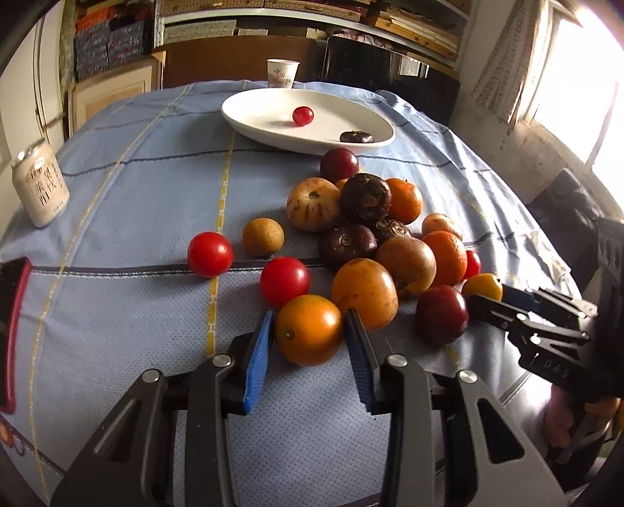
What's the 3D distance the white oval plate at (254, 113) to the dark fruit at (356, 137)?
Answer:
175 mm
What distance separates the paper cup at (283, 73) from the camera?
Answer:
408 mm
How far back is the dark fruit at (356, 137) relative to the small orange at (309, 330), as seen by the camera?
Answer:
160 mm
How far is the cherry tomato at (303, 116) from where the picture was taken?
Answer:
300 mm
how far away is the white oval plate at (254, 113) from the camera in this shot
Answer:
323 mm
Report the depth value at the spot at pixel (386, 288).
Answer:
126 mm
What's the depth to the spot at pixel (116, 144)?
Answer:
250 mm
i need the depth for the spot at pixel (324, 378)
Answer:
122 mm
